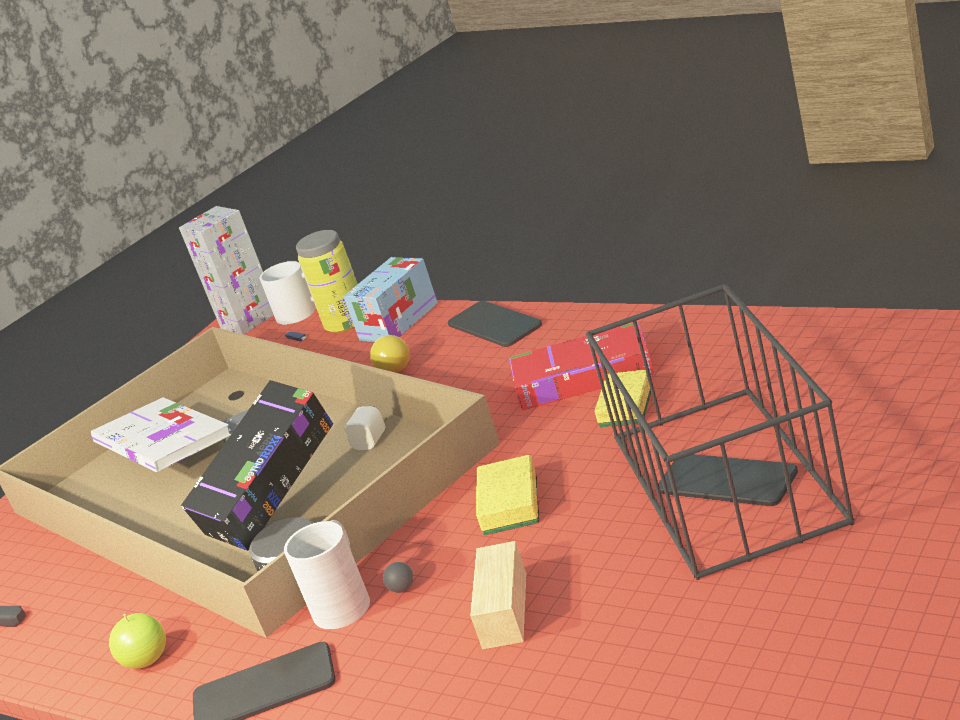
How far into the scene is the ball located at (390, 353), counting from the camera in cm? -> Approx. 203 cm.
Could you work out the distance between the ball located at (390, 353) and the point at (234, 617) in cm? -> Approx. 52 cm.
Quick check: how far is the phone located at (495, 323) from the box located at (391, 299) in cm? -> Approx. 17 cm.
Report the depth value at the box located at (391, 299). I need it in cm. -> Approx. 214 cm.
